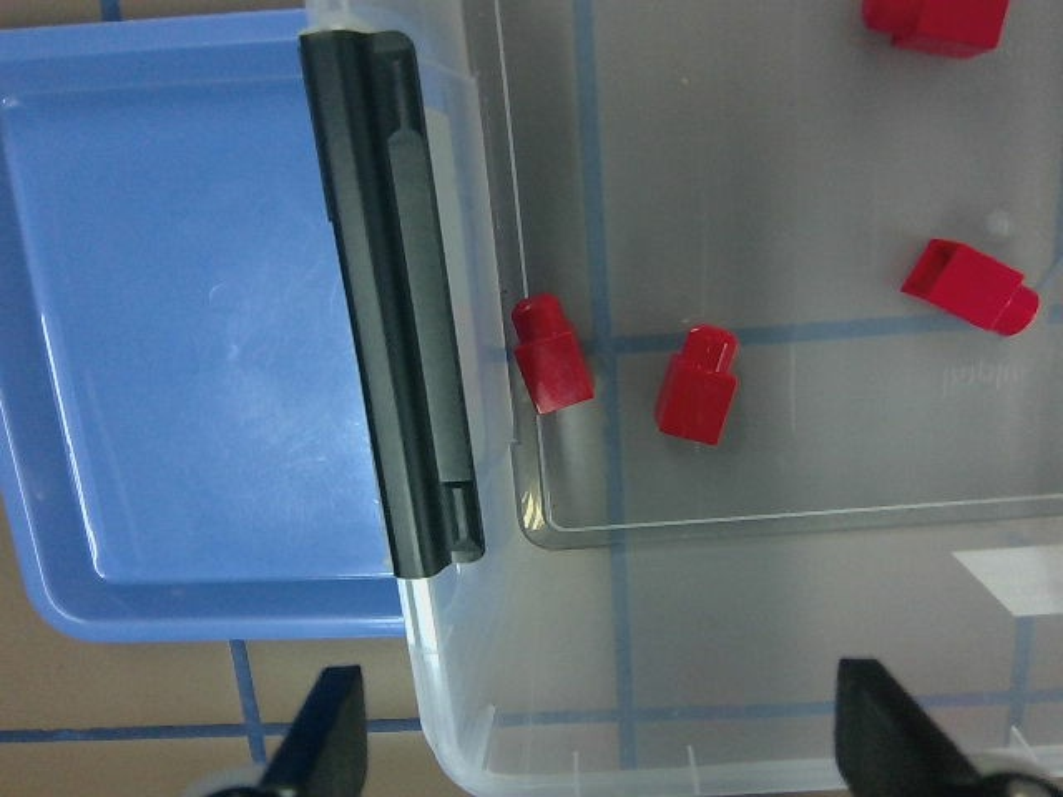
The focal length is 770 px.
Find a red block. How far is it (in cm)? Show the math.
Position in the image: (700, 386)
Endpoints: (682, 437), (718, 330)
Size in pixels = √((718 - 682)² + (437 - 330)²) = 113 px
Physical size ≈ 5.7 cm
Distance from the camera = focal length · physical size / size in pixels = 770 · 5.7 / 113 = 38.8 cm
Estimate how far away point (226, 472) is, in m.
0.448
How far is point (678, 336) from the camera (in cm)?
41.7
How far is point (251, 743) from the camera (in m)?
0.497
